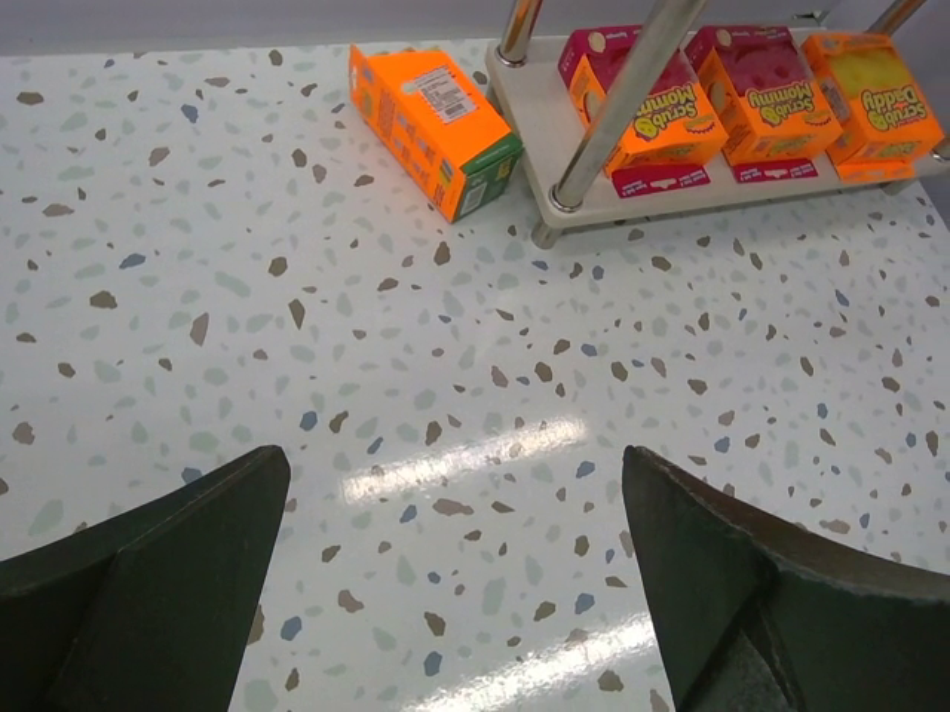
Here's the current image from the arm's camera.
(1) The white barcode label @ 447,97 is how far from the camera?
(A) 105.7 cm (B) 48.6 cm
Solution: B
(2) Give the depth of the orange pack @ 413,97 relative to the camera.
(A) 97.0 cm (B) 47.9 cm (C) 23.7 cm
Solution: B
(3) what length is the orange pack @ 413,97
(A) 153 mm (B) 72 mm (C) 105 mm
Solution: A
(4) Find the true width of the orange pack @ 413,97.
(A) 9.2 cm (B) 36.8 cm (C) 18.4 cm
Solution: A
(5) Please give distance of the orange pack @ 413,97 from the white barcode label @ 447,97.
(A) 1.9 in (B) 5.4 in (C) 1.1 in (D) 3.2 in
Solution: C
